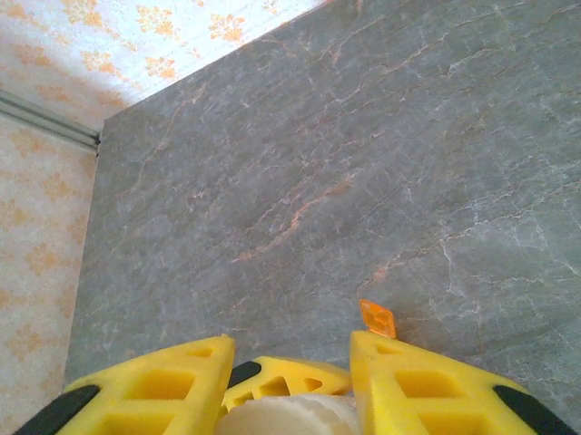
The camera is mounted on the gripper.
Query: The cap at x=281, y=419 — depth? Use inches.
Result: Estimated at 3.2 inches.
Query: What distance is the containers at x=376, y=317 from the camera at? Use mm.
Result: Looks like 280 millimetres.
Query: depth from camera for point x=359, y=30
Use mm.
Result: Looks like 409 millimetres.
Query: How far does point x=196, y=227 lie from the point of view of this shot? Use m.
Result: 0.481 metres or so.
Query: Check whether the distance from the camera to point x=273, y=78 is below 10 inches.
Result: No.
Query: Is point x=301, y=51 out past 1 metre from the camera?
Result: No.
